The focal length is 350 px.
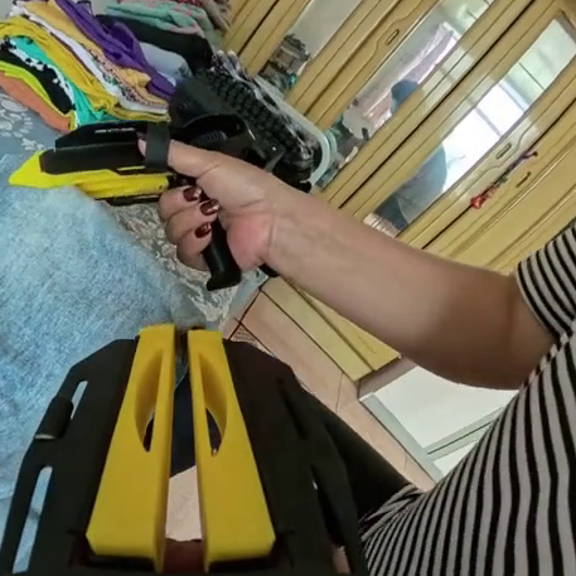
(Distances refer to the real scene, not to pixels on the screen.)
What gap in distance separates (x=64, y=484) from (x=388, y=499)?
384 mm

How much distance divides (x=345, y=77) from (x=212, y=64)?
2.128ft

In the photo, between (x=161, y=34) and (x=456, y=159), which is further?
(x=456, y=159)

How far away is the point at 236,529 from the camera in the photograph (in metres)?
0.058

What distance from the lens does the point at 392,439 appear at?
198.6cm

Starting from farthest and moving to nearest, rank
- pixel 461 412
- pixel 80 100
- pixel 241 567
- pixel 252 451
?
pixel 461 412
pixel 80 100
pixel 252 451
pixel 241 567

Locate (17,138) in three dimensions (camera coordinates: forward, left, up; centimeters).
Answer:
(51.5, 48.5, 31.5)

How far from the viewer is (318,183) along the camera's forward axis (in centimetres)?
157.3

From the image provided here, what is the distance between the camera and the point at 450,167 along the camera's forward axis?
1431 mm

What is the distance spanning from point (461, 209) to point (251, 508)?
1.648 meters

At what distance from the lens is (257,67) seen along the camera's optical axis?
1369 millimetres

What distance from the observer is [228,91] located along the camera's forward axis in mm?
932

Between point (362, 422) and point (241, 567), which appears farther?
point (362, 422)

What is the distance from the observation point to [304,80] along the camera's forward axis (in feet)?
4.553

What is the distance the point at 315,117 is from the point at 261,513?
1.588 meters

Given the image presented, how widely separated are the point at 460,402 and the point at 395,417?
37.8cm

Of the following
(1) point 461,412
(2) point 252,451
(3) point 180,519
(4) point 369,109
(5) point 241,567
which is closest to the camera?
(5) point 241,567

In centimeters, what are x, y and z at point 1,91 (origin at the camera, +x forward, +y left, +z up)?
(57.7, 60.6, 49.8)

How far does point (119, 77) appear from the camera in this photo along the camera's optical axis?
58.2 cm

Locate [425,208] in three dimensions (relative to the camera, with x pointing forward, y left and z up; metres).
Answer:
(1.533, -0.608, 0.350)

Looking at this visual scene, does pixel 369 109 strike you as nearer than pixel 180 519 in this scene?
No

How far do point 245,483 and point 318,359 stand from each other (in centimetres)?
185.6

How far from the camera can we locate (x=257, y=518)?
62 mm
